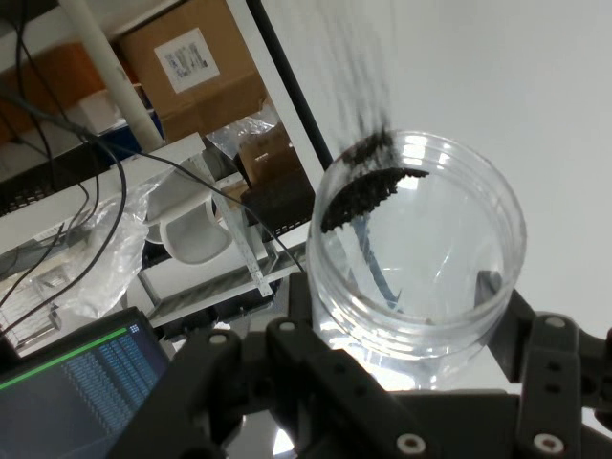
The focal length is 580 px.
Prompt: Give the 3D distance separating the spot at pixel (81, 49) and the spot at pixel (197, 294).
[A] 1831.1 cm
[B] 490.9 cm
[C] 948.1 cm
[D] 254.1 cm
Response: D

Prompt: Give the 3D distance separating the spot at pixel (9, 440) and the spot at pixel (38, 375).
[A] 13.4 cm
[B] 28.5 cm
Response: A

Prompt: Give the 3D distance separating the spot at pixel (78, 97) and the spot at pixel (581, 169).
[A] 141.5 cm
[B] 232.8 cm
[C] 86.1 cm
Response: C

Prompt: Guess how far the spot at pixel (38, 375) is from the lens.
[A] 86.5 cm
[B] 157.5 cm
Response: A

